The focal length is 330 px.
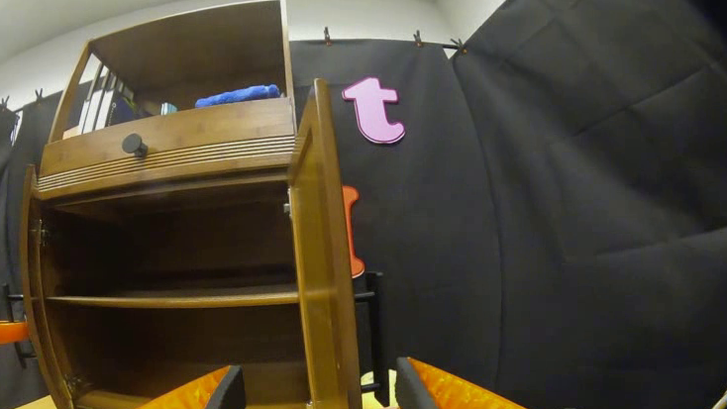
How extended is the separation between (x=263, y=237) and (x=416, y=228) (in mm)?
490

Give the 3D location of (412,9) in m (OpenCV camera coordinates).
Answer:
(0.500, -1.889, 2.211)

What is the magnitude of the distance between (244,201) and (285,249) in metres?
0.204

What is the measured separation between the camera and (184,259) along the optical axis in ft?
2.444

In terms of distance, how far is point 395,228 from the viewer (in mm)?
1015

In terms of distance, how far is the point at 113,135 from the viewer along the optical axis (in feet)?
1.534

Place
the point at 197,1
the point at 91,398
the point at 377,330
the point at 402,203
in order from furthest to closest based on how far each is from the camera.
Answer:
1. the point at 197,1
2. the point at 402,203
3. the point at 91,398
4. the point at 377,330

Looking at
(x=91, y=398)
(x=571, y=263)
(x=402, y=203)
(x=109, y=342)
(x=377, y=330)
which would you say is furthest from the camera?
(x=402, y=203)

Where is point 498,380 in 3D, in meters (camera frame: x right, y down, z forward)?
(0.511, 0.674, 0.883)

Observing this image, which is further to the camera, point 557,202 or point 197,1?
point 197,1

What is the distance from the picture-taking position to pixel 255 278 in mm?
754

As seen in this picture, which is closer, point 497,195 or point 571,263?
point 571,263

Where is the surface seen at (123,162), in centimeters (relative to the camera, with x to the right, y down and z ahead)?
(-43.4, -10.0, 45.6)

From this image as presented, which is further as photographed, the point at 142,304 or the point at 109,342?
the point at 109,342

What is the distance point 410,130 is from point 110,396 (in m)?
1.267

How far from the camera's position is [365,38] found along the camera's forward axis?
1248 millimetres

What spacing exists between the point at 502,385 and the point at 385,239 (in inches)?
28.88

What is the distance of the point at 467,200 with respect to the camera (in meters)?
1.054

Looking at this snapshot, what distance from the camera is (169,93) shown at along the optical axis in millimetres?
902

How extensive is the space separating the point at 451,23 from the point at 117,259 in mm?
2836

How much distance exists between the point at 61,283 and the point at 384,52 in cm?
141.7

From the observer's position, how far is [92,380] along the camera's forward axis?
1.377 ft

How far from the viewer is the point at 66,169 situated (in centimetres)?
42.3
